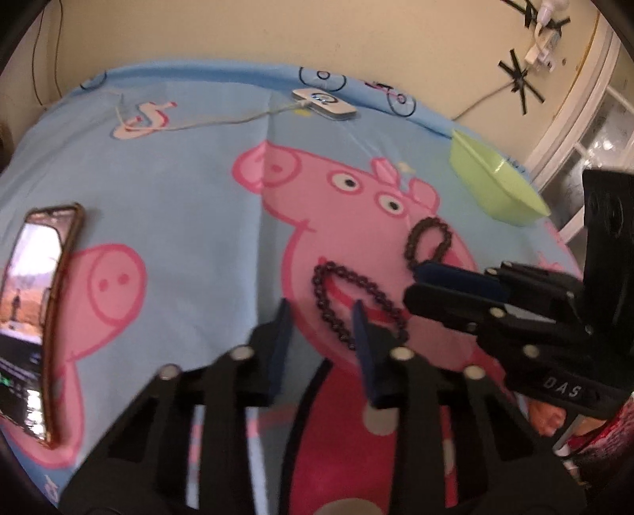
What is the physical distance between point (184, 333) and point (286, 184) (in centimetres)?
13.5

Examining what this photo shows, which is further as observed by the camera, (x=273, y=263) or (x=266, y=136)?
(x=266, y=136)

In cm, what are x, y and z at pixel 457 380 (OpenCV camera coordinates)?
(4.7, 4.5, 6.6)

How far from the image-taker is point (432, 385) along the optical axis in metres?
0.06

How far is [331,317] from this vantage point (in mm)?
132

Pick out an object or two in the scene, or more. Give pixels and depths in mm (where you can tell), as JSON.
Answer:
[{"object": "purple bracelet", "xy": [380, 295]}, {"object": "blue sheet", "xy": [178, 190], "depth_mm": 156}, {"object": "light green tray", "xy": [495, 190], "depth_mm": 248}, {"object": "brown bracelet", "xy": [432, 224]}, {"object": "phone", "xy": [36, 300]}, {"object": "cable", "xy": [275, 110]}]

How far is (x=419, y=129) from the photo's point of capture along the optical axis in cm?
39.8

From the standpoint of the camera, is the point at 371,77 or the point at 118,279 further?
the point at 371,77

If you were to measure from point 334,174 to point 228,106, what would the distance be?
0.18 metres

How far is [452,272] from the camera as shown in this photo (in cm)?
12.1

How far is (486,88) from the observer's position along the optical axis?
37.1 cm

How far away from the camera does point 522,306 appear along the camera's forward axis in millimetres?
111

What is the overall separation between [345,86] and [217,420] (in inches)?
17.58

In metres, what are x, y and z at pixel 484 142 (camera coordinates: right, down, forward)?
(0.409, -0.274, 0.466)

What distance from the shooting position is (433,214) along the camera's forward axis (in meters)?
0.23

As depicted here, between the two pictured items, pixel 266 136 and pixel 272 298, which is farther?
pixel 266 136

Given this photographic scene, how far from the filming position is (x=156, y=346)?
0.09 metres

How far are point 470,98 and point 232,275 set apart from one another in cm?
59.8
